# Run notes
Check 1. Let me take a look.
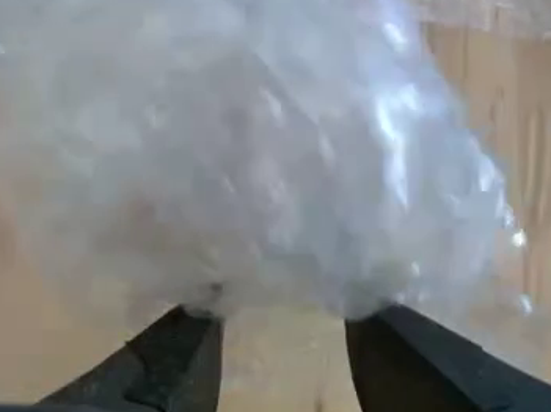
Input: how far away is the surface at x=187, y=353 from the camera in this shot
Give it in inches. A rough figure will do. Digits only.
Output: 3
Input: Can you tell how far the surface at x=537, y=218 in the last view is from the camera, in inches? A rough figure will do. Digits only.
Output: 9
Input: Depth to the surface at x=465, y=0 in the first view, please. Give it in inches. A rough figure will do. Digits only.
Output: 9
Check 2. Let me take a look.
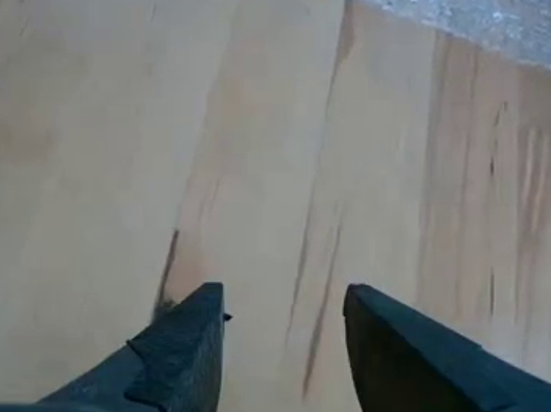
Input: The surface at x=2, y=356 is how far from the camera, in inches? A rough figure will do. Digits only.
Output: 5
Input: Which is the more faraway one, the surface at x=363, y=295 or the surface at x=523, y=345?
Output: surface at x=523, y=345
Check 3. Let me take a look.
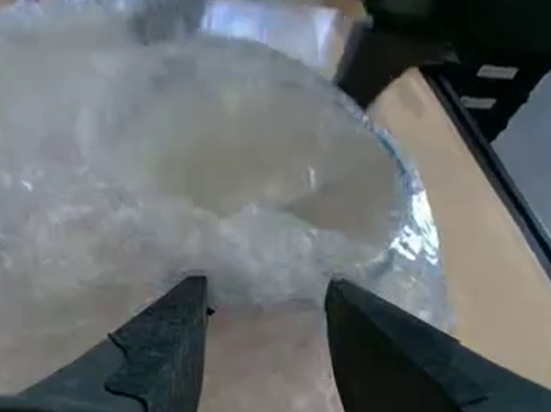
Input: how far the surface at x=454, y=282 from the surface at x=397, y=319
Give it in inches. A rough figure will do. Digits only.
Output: 8
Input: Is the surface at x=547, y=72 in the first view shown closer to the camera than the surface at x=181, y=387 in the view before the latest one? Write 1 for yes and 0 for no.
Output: 0
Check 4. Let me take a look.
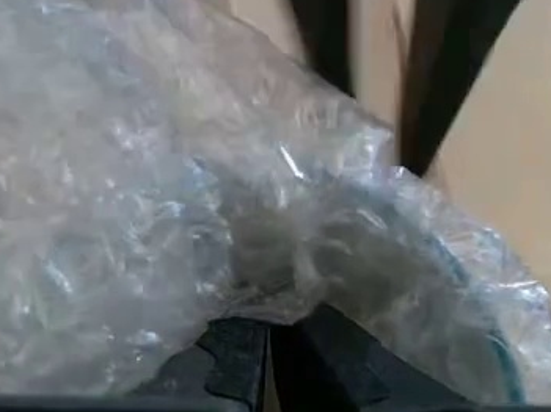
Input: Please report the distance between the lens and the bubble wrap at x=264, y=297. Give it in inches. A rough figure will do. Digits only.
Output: 4
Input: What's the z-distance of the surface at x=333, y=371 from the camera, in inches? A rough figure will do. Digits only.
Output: 3
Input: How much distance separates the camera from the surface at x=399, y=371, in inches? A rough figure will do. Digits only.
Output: 3
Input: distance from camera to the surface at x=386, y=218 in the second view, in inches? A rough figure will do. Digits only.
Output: 8
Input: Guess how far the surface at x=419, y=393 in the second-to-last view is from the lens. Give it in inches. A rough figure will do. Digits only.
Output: 3
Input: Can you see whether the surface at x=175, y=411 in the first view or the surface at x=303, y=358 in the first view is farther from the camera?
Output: surface at x=303, y=358 in the first view
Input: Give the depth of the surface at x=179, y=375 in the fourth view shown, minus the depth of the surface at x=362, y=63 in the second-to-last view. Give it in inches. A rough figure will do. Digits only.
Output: -5
